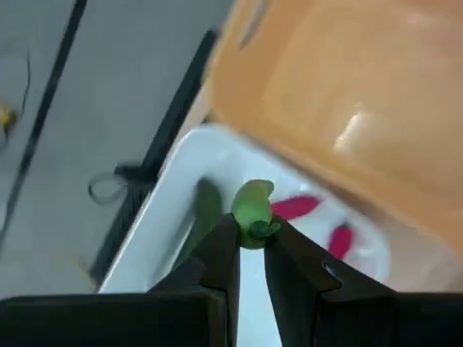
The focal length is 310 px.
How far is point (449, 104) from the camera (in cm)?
20.5
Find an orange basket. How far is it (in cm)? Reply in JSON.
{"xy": [375, 86], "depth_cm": 22.2}
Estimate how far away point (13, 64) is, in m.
1.64
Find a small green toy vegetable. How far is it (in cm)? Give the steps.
Pixel: (251, 208)
Endpoints: (233, 217), (271, 212)
Span in pixels = sqrt((271 - 233)**2 + (217 - 212)**2) = 38 px
Physical span ~ 1.2 cm
Depth = focal length * physical span / span in pixels = 310 * 1.2 / 38 = 9.8 cm
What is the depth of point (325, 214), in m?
0.24
